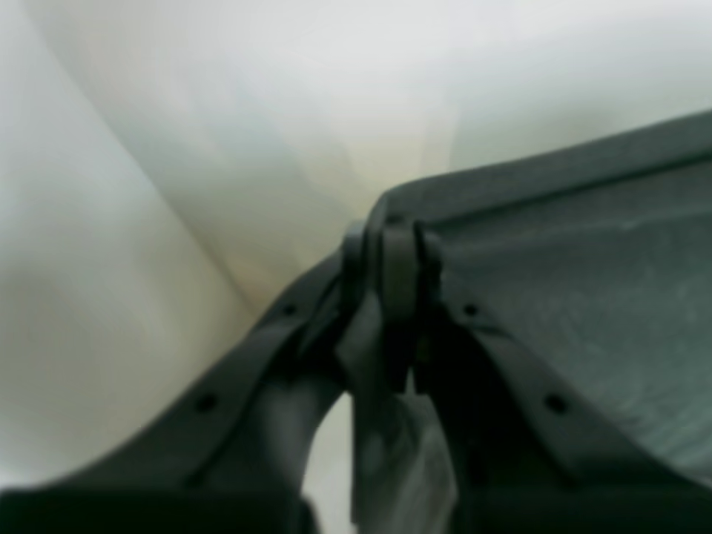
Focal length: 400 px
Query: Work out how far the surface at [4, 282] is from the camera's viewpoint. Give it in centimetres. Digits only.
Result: 43.4
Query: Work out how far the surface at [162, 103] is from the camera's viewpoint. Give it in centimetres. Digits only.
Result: 56.1
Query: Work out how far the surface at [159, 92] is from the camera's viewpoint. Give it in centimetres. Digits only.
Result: 55.3
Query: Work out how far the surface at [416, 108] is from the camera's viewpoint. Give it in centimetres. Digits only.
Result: 49.5
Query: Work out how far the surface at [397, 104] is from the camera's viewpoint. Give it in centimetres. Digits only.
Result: 49.5
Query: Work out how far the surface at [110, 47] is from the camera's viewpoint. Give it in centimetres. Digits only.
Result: 52.8
